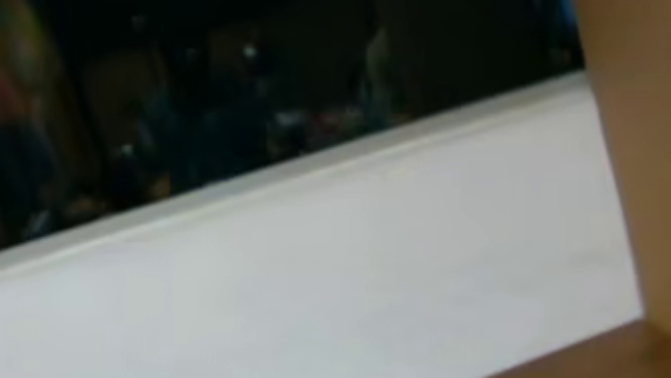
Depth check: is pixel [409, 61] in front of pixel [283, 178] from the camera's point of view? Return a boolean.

False

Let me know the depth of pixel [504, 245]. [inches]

36.1

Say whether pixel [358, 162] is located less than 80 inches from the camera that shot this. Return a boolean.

True

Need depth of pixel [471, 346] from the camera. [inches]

36.9

